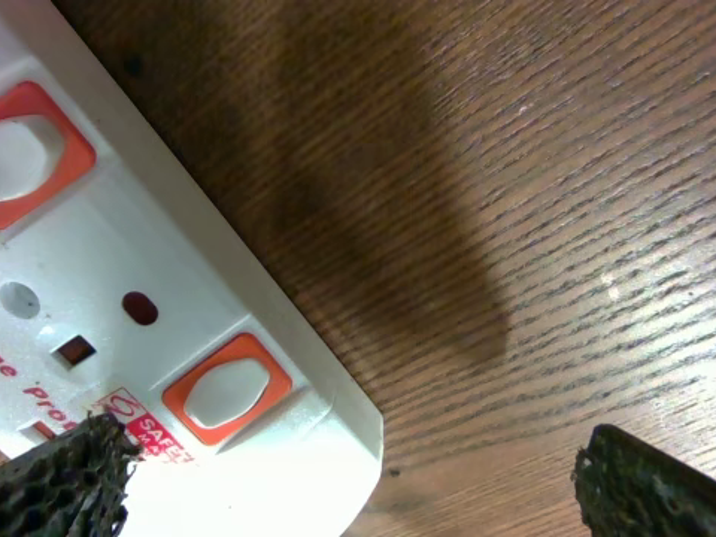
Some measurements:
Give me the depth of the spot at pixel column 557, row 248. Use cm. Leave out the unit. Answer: 10.3
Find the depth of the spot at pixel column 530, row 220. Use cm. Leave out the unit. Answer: 10.0
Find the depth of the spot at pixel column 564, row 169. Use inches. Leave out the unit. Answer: 3.8
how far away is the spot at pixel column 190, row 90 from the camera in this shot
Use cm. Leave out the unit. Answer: 9.2
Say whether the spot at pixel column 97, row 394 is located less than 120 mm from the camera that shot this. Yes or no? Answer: yes
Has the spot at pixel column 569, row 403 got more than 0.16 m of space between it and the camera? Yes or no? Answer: no
